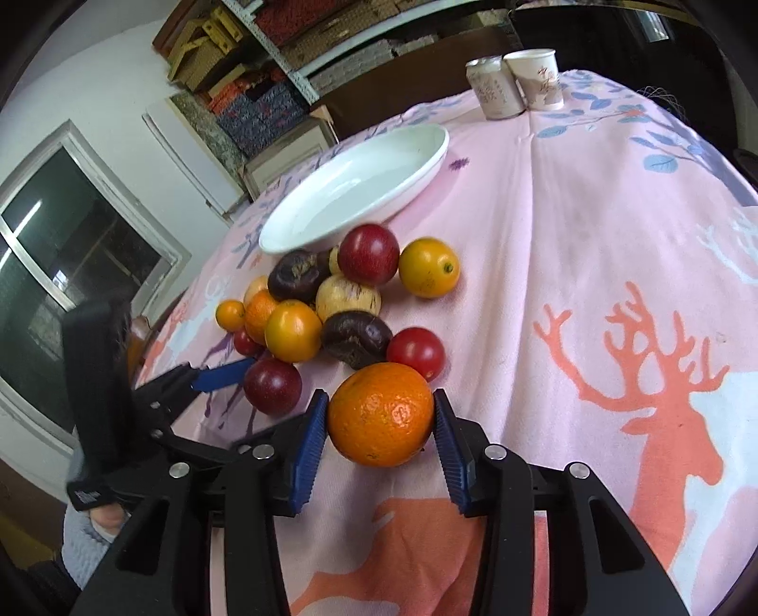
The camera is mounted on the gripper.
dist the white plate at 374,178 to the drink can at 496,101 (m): 0.20
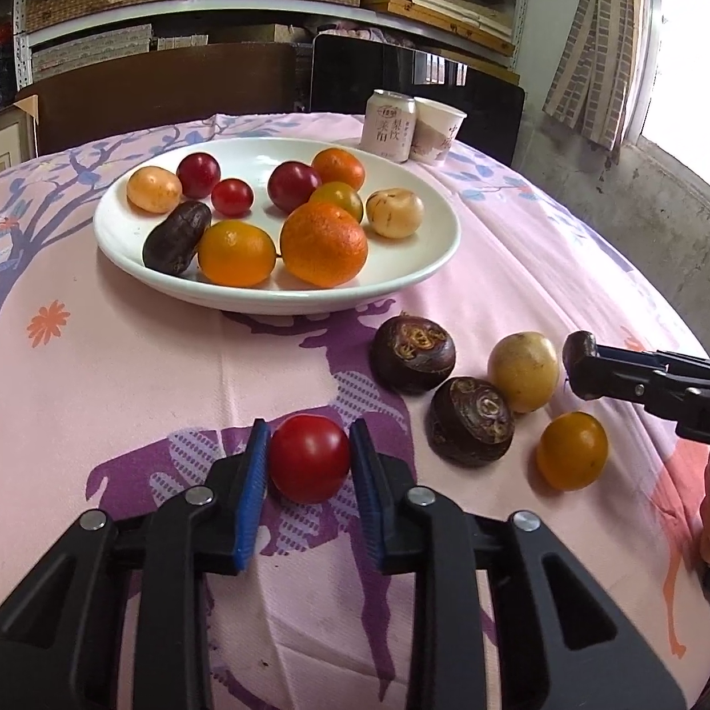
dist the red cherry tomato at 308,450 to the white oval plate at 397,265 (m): 0.14
